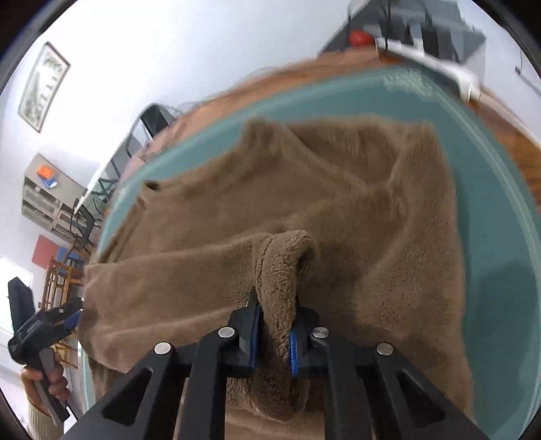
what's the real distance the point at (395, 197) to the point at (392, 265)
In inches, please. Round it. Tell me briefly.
The distance from the point at (395, 197) to the point at (392, 265) is 2 inches.
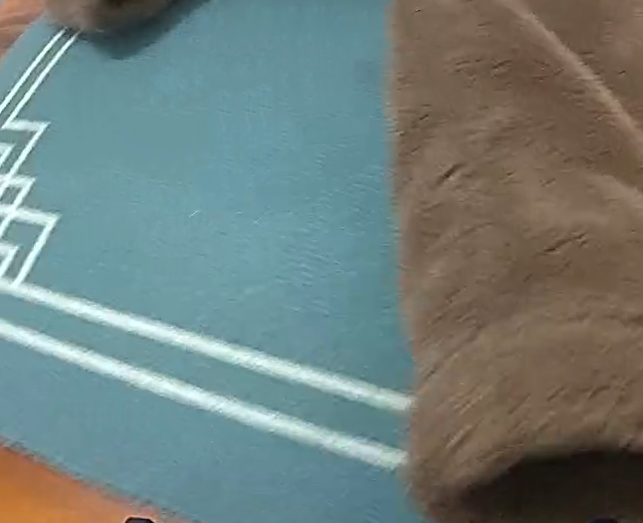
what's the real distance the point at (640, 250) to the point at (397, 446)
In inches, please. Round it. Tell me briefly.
The distance from the point at (640, 250) to the point at (397, 446) is 3 inches.
